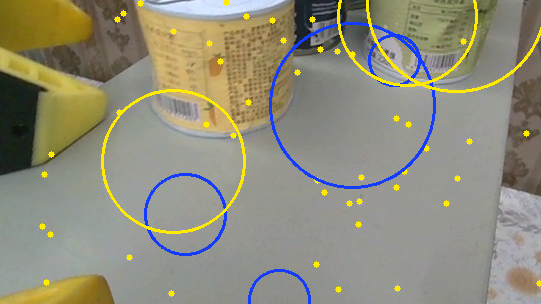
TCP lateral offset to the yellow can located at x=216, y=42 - Left: 46 millimetres
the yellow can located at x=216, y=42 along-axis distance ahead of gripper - 112 millimetres
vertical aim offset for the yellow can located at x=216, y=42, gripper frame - Up: 26 millimetres
